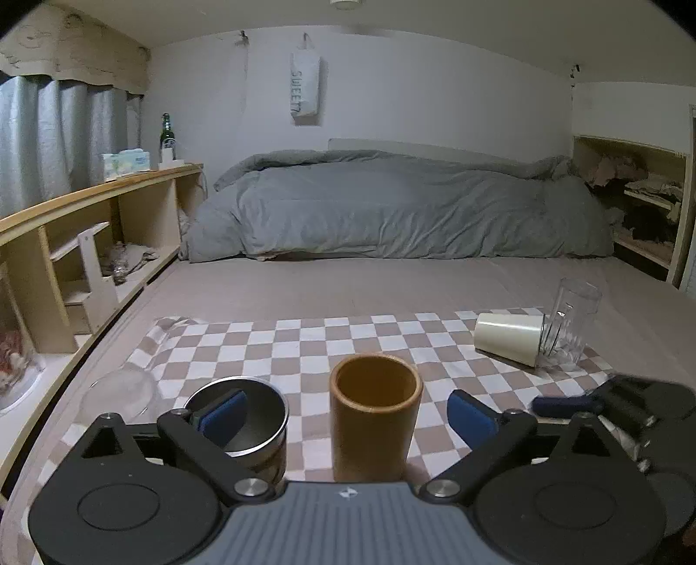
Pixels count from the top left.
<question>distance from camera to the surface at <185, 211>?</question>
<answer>Somewhere near 128.0cm.</answer>
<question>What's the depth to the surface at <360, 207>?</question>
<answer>Roughly 107.5cm from the viewpoint.</answer>
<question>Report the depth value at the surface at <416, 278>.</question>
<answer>94.6cm or so.</answer>
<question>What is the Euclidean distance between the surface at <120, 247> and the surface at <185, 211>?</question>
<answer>Close to 56.6cm.</answer>
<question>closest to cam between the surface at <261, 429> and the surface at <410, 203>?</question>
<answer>Should be the surface at <261, 429>.</answer>
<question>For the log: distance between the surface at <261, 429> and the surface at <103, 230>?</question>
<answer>Around 104.6cm, point to point.</answer>
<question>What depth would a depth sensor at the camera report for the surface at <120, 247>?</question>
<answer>I'd say 78.4cm.</answer>
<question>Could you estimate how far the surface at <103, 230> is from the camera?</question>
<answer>Depth: 84.6cm.</answer>
